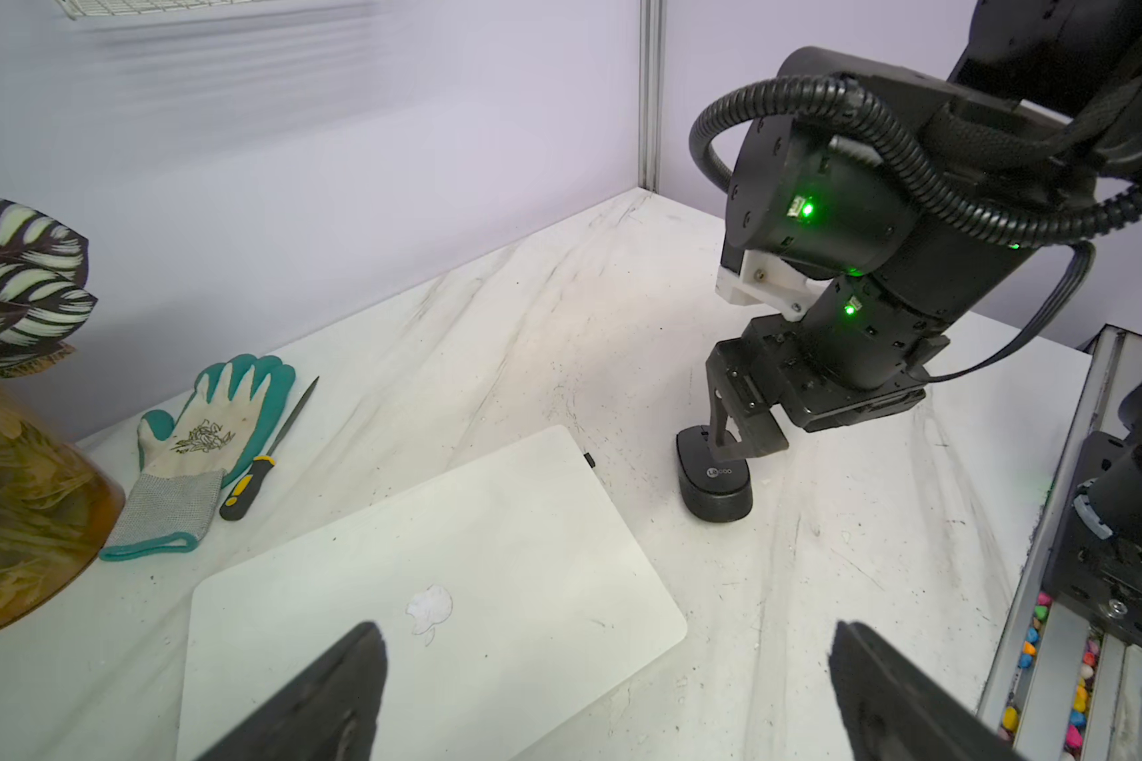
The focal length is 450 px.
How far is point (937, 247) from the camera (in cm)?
18.2
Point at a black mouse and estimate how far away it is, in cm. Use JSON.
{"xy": [714, 481], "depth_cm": 36.7}
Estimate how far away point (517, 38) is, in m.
0.618
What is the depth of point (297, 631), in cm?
31.2
